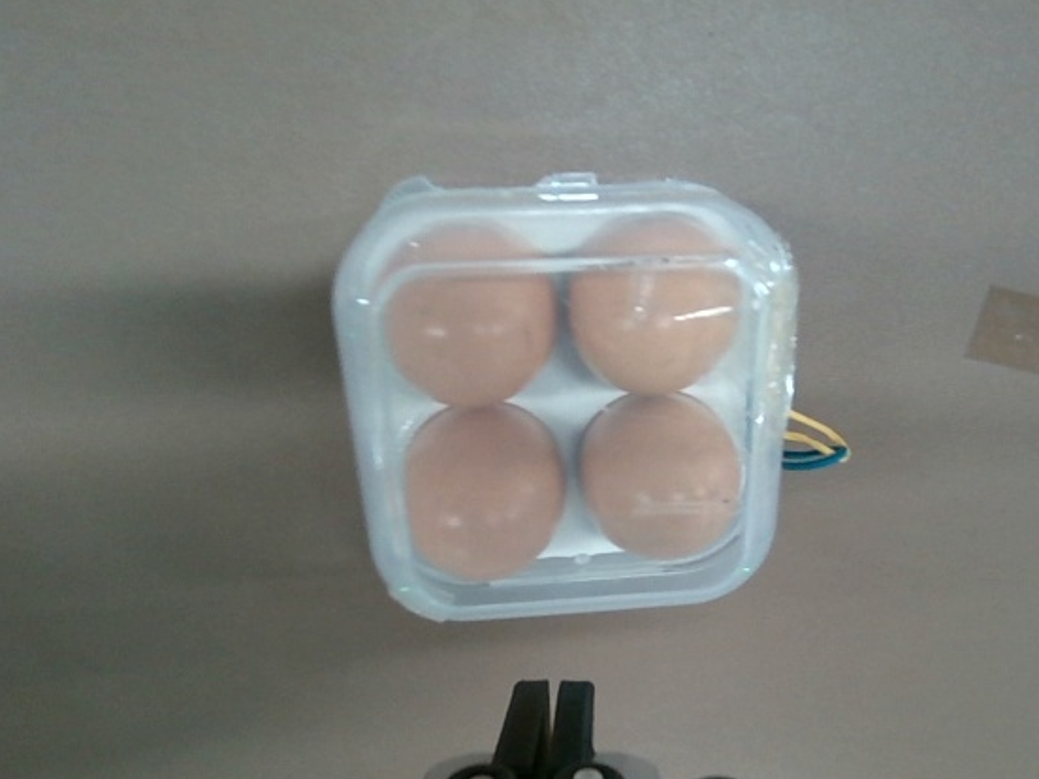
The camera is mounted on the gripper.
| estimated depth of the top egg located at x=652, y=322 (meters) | 0.16 |
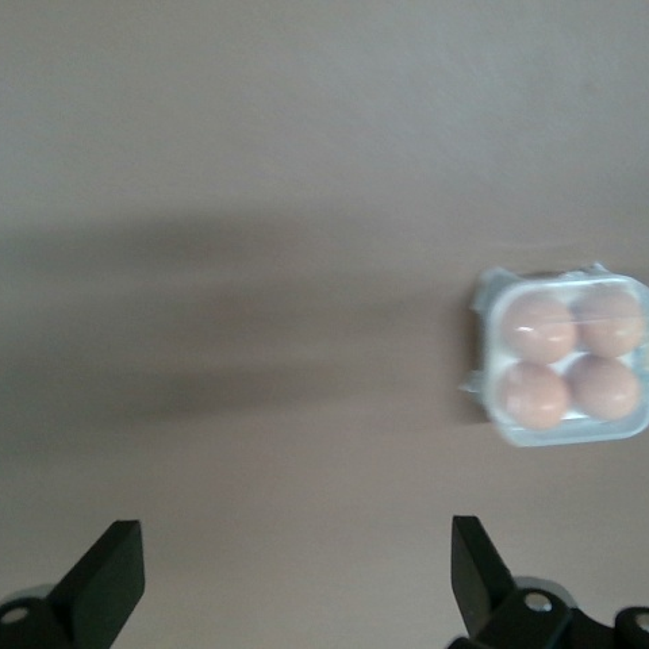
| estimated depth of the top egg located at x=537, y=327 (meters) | 0.30 |
